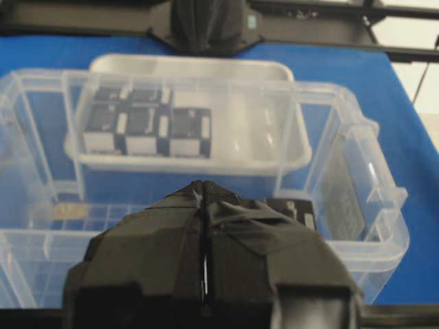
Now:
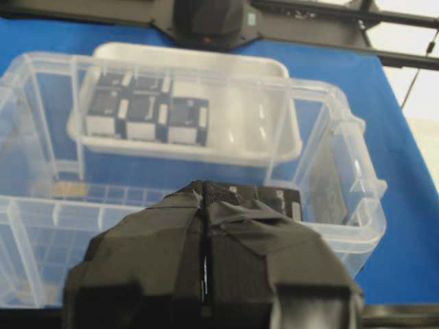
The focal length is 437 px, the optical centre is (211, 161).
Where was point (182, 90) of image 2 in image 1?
[183, 100]
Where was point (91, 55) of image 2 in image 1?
[87, 69]
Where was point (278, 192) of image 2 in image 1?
[288, 203]
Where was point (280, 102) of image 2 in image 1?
[286, 108]
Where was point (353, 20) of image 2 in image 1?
[357, 16]
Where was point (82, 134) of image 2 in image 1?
[80, 152]
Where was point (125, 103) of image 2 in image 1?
[124, 117]
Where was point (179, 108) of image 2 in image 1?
[180, 119]
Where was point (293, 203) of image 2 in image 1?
[306, 215]
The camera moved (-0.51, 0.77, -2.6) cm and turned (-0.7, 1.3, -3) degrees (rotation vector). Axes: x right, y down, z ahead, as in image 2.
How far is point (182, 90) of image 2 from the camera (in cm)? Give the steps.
Match in image 1: (183, 100)
Lens distortion: small
Without the rotation = (183, 100) rotated by (0.7, -1.3, 3) degrees = (176, 93)
Disparity in x = 176 − 182 = -6 px, too small to triangulate
Depth by eye ≈ 45.0 cm
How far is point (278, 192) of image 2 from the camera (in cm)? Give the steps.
Match in image 1: (288, 203)
Lens distortion: small
Without the rotation = (288, 203) rotated by (0.7, -1.3, 3) degrees = (276, 201)
Disparity in y = 201 − 192 = 9 px, too small to triangulate
Depth by eye ≈ 47.8 cm
